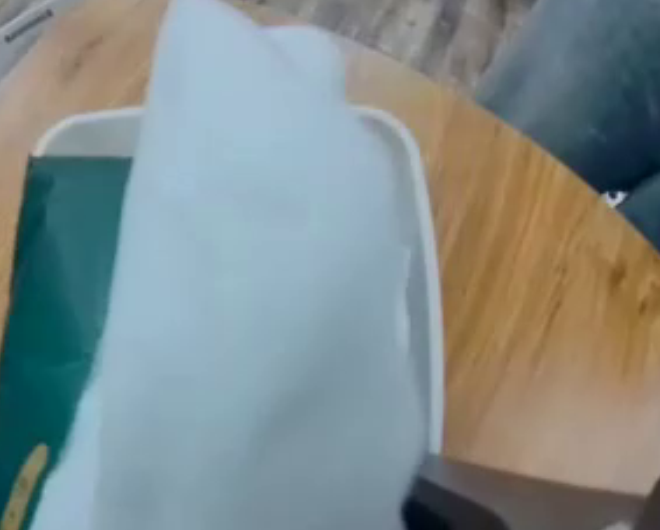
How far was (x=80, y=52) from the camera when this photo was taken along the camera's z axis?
16.1cm

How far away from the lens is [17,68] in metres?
0.147

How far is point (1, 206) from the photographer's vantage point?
131mm

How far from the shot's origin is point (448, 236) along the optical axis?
193 mm

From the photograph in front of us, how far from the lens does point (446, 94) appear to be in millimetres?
219

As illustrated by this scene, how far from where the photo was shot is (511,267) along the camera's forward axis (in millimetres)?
199

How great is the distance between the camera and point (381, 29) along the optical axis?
48.12 inches

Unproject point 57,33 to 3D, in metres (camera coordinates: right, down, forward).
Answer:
(-0.163, -0.160, 0.159)

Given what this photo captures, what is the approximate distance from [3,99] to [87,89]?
0.198 ft

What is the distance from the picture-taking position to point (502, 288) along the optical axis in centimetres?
19.4

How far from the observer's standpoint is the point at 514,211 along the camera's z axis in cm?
20.8

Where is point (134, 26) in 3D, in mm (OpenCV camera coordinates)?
(-110, -155, 174)

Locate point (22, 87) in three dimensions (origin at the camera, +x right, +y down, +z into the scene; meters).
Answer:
(-0.177, -0.116, 0.146)
